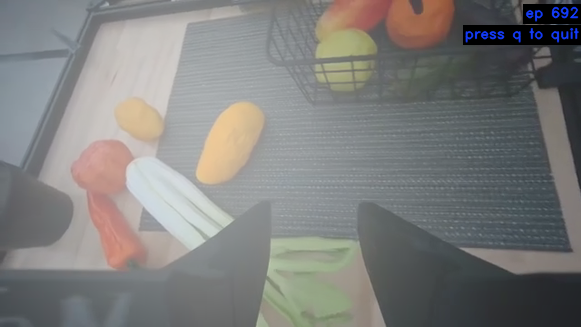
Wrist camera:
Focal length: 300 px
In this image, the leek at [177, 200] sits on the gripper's left.
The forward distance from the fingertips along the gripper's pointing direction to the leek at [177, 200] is 22.0 centimeters.
